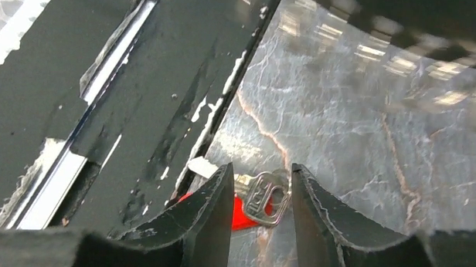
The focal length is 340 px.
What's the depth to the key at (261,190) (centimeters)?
Around 17.1 centimetres
